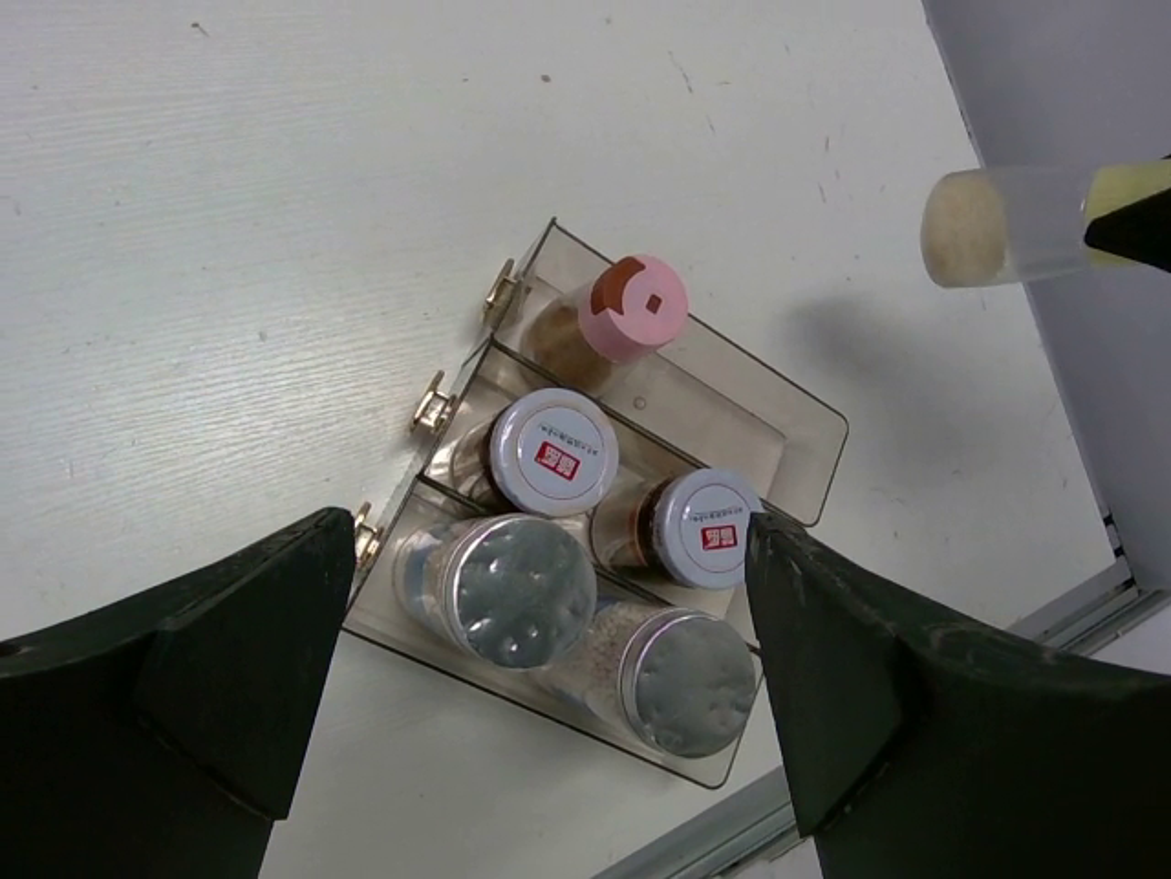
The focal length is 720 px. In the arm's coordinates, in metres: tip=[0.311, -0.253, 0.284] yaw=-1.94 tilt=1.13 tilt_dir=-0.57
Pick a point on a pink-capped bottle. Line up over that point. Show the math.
Pink-capped bottle: pixel (624, 315)
Spot straight below the gripper: (368, 568)
Gap right in the picture ≈ 0.096 m
Gap up in the picture ≈ 0.117 m
Picture right, in the arm's axes = (cos(yaw), sin(yaw)) = (cos(-1.94), sin(-1.94)) = (-0.361, -0.933)
Picture up, in the arm's axes = (-sin(yaw), cos(yaw)) = (0.933, -0.361)
Move = gap right × picture right + gap up × picture up = 0.096 × (-0.361, -0.933) + 0.117 × (0.933, -0.361) = (0.075, -0.132) m
Goal = tip + move = (0.311, -0.253) + (0.075, -0.132) = (0.386, -0.385) m
Distance to move = √(0.075² + (-0.132)²) = 0.152 m
Lined up already (within 0.02 m)? 0.152 ≥ 0.02, so no
